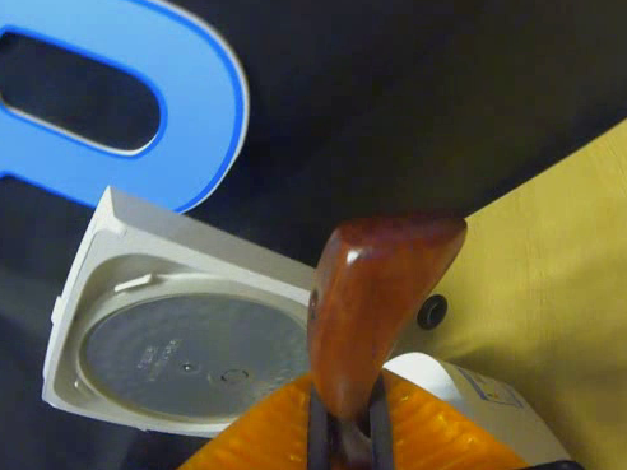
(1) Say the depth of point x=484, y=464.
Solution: 8 centimetres.
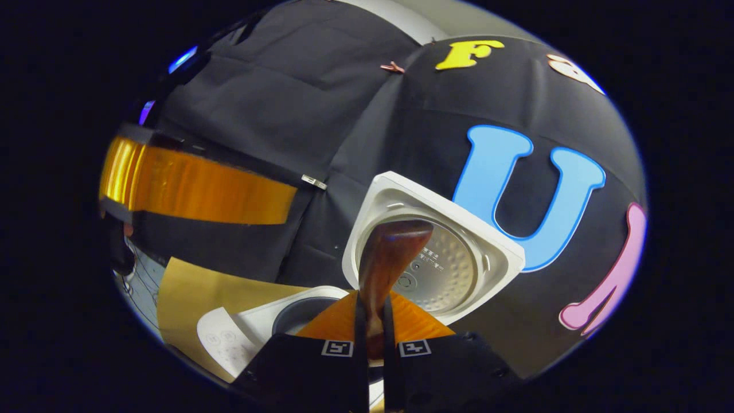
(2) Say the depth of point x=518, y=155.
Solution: 27 centimetres.
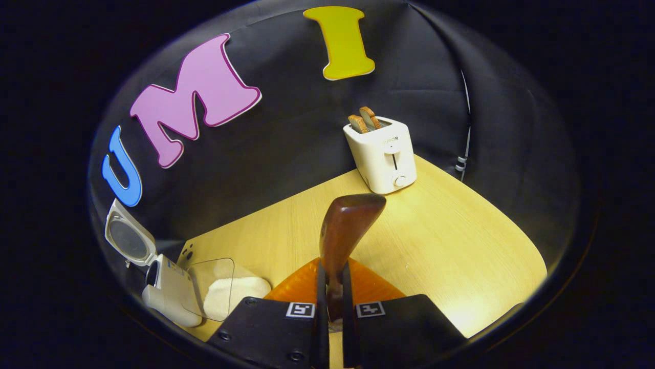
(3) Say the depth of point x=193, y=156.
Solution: 33 centimetres.
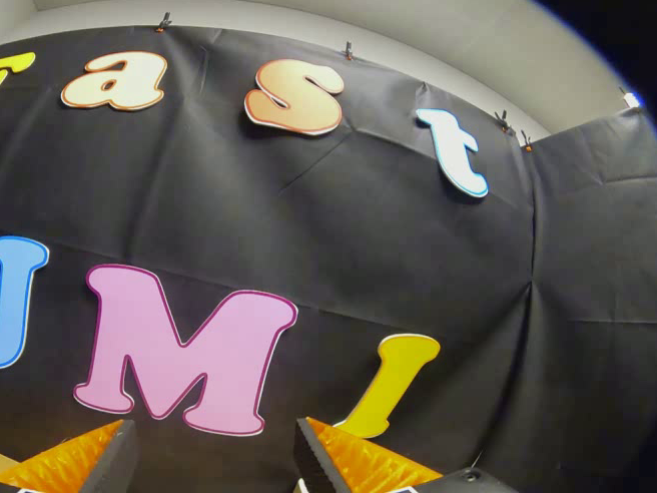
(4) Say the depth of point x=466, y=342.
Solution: 70 centimetres.
